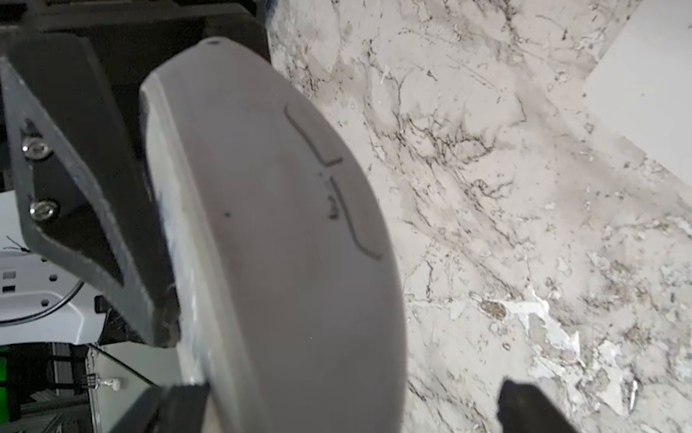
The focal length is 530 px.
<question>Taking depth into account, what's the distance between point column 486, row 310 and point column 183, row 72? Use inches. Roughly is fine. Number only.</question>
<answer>11</answer>
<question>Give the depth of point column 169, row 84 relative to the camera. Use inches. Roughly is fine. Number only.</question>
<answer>4</answer>
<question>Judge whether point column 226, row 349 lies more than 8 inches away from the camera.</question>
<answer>Nope</answer>
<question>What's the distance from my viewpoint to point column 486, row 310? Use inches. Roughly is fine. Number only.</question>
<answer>13</answer>
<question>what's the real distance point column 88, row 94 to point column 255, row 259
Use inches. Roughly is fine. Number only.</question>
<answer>3</answer>
